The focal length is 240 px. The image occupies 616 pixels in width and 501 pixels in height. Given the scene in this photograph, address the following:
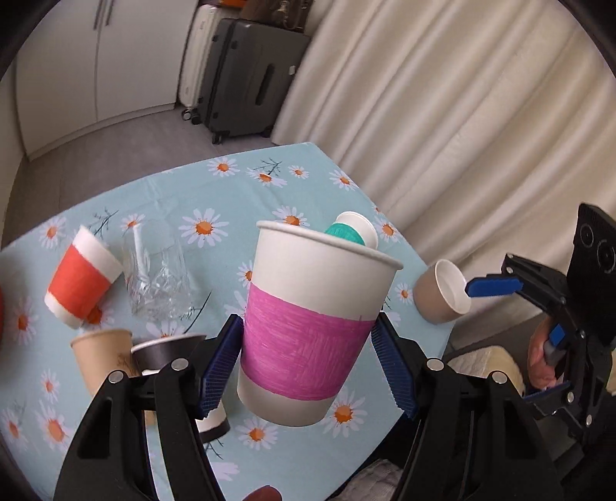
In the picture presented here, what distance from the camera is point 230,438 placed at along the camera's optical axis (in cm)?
17.8

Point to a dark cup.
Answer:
(169, 347)

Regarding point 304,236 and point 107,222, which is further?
point 107,222

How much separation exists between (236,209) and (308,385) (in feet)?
0.950

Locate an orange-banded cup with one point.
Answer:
(82, 276)

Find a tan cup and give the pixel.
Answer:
(104, 358)

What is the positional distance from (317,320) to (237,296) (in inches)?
7.90

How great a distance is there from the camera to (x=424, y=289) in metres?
0.340

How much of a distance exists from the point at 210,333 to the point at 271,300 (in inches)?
7.03

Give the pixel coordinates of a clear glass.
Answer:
(158, 274)

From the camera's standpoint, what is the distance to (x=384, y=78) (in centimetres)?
69.4

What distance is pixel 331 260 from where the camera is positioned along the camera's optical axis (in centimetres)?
8.6

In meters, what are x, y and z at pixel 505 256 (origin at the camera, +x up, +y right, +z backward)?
(0.001, 0.186, -0.169)

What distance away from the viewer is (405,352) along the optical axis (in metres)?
0.080

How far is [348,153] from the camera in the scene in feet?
3.204

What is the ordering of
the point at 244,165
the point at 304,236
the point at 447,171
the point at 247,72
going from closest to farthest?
the point at 304,236, the point at 244,165, the point at 447,171, the point at 247,72

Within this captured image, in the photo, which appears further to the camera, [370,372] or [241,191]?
[241,191]

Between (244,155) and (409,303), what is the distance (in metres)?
0.392

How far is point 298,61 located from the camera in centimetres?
83.9

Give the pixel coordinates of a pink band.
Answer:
(308,328)

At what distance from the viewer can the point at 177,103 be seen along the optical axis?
108.8 cm

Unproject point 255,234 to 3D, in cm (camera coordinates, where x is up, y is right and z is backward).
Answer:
(3.2, -7.4, -32.3)
